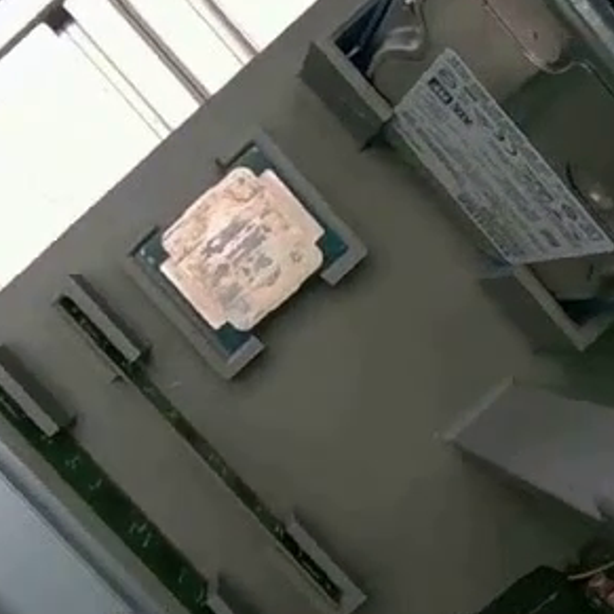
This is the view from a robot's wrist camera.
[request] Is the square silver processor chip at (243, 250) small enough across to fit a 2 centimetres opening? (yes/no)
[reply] no
